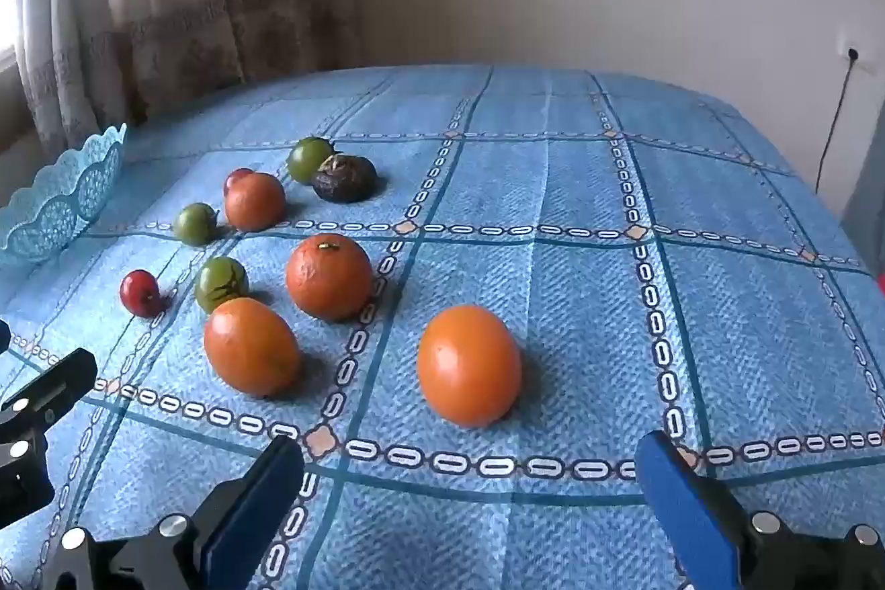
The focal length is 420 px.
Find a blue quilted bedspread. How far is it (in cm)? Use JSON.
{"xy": [444, 574], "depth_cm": 10.6}
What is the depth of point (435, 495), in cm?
12.5
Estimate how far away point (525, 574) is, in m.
0.105
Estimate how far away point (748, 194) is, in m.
0.238
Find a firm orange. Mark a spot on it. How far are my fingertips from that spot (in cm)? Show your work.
Where the fingertips would meet: at (472, 433), depth: about 12.9 cm
Firm orange: at (466, 359), depth: about 12.7 cm
Forward = object depth - fingertip depth = 12.7 - 12.9 = -0.2 cm
Right of the fingertips: about -0.2 cm
Down from the fingertips: about -2.4 cm
Distance = sqrt(forward^2 + right^2 + down^2) = sqrt((-0.2)^2 + (-0.2)^2 + (-2.4)^2) = 2.4 cm
